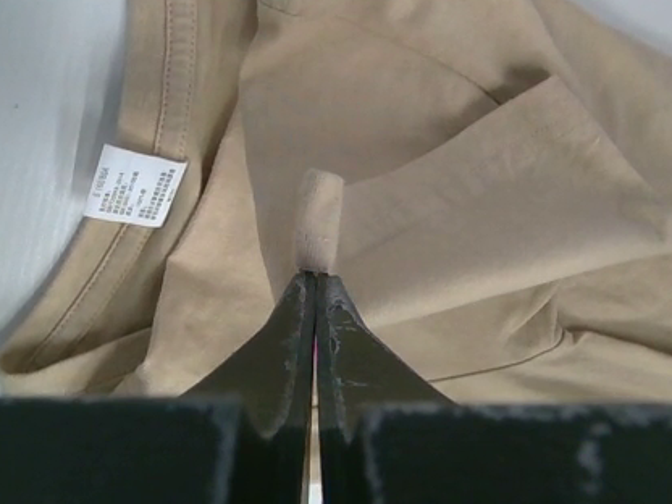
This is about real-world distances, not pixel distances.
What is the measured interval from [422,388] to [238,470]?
51 mm

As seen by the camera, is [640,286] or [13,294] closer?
[13,294]

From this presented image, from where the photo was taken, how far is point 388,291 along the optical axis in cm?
23.0

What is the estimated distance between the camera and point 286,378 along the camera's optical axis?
0.286ft

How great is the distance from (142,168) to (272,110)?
5.7 cm

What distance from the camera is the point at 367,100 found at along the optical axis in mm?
261

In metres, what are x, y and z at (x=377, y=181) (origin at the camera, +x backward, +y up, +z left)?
(-0.252, 0.028, -0.016)

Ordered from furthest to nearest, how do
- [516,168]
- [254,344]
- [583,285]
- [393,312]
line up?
1. [583,285]
2. [516,168]
3. [393,312]
4. [254,344]

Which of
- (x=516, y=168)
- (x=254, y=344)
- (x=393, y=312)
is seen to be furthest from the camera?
(x=516, y=168)

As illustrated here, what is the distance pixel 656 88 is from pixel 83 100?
10.70 inches

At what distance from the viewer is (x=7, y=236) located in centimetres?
24.3

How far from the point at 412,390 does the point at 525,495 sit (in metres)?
0.05

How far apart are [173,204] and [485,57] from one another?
0.492 ft

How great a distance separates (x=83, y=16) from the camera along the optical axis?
22.6 centimetres

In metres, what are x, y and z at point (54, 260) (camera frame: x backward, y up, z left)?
(-0.252, -0.003, 0.114)

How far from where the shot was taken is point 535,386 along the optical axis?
33.7cm

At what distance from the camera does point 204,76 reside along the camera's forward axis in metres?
0.24

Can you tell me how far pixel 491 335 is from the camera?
310 mm

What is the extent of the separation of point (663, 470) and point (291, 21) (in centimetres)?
23.4

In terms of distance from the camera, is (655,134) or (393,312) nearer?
(393,312)

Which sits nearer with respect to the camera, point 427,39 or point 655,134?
point 427,39

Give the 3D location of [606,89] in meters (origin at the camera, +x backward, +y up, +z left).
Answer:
(-0.309, 0.080, -0.134)

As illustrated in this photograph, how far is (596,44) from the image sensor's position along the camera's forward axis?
297 millimetres
